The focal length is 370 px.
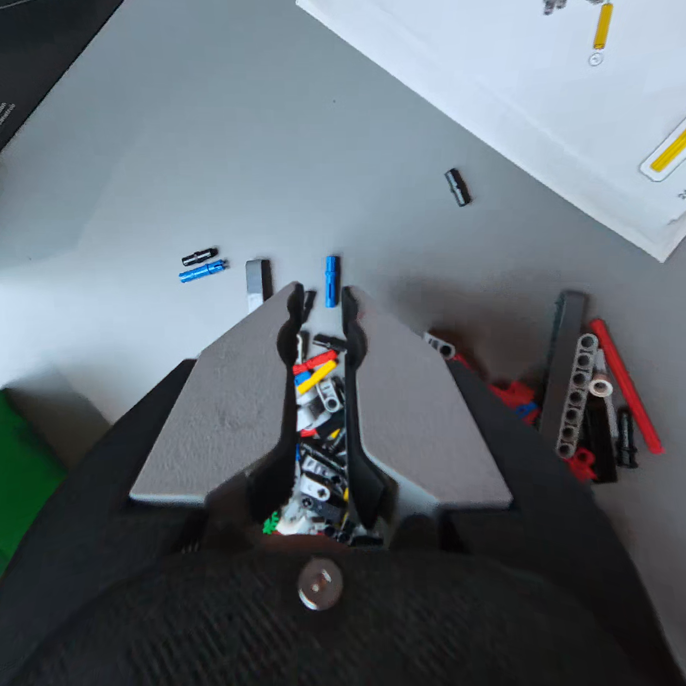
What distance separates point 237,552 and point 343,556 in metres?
0.015

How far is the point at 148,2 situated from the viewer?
16.1 centimetres

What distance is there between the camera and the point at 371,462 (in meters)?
0.072

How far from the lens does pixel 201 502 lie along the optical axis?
6.4 cm

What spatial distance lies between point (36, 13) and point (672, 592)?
1.243 ft

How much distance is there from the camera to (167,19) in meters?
0.162

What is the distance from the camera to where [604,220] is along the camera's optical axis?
15.9cm

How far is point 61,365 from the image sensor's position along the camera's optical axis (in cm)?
20.2

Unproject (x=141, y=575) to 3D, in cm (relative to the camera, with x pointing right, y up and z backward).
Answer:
(-2.8, -3.2, -5.1)

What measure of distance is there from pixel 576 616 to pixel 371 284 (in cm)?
13.9

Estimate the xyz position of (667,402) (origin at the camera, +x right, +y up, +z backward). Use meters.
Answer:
(0.139, -0.025, -0.170)

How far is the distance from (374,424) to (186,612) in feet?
0.145

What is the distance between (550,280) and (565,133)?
6.0cm

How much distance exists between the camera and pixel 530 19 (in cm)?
14.7

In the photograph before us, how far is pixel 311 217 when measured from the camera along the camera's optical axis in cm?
17.2

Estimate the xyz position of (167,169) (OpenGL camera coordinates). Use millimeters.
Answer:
(-88, 86, -175)

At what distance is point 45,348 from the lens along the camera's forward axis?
0.201 metres
